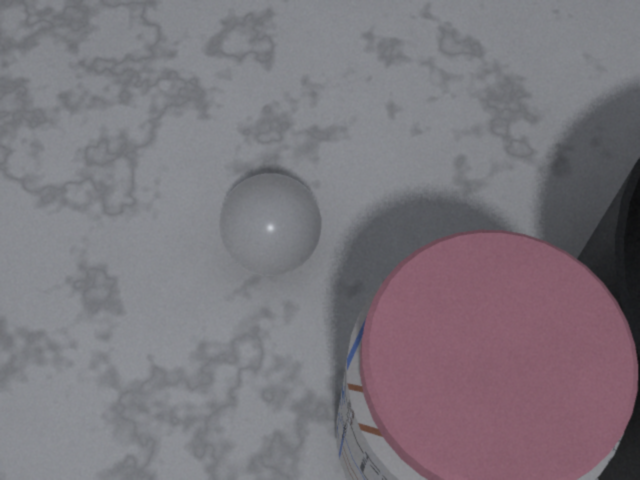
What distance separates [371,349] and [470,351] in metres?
0.029

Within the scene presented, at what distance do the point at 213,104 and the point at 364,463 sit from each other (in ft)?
0.660

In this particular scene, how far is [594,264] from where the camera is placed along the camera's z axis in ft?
1.084

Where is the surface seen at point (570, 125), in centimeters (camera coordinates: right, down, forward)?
(11.8, -5.4, 43.5)

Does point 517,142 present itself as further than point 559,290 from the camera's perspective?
Yes

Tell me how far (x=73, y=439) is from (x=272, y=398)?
81 mm

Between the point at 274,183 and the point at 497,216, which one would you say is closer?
the point at 274,183

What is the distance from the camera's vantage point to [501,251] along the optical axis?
0.285 meters

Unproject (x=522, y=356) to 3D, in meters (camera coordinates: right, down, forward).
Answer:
(0.059, 0.034, 0.272)

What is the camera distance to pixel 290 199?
37.0 centimetres

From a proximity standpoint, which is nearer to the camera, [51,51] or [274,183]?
[274,183]

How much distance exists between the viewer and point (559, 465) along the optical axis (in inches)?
10.18

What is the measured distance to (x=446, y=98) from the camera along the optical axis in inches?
17.33

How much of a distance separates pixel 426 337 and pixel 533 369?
0.032 metres

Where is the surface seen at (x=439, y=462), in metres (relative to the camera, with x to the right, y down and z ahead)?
(0.033, 0.062, 0.258)

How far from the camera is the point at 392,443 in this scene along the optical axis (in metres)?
0.268

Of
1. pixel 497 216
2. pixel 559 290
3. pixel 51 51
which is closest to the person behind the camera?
pixel 559 290

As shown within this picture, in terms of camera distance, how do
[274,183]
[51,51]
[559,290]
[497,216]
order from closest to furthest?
[559,290]
[274,183]
[497,216]
[51,51]

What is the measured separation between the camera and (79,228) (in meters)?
0.408

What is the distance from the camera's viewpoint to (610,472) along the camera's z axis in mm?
352

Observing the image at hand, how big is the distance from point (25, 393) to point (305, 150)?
0.161 metres

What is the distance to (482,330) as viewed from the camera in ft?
0.901
